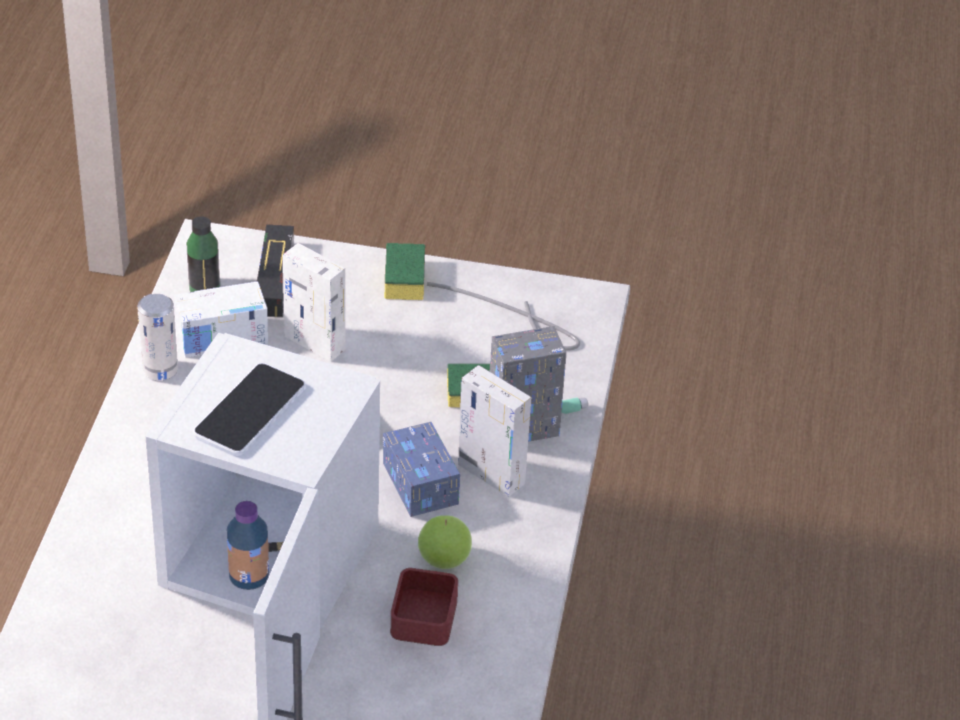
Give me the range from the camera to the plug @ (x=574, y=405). 3.44 m.
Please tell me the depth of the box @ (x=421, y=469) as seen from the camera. 3.27 m.
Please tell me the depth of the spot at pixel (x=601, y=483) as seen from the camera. 4.35 m.
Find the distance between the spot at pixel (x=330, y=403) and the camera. 3.04 m.
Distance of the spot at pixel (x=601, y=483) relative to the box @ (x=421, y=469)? 1.13 m.
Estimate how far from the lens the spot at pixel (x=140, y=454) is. 3.36 m.
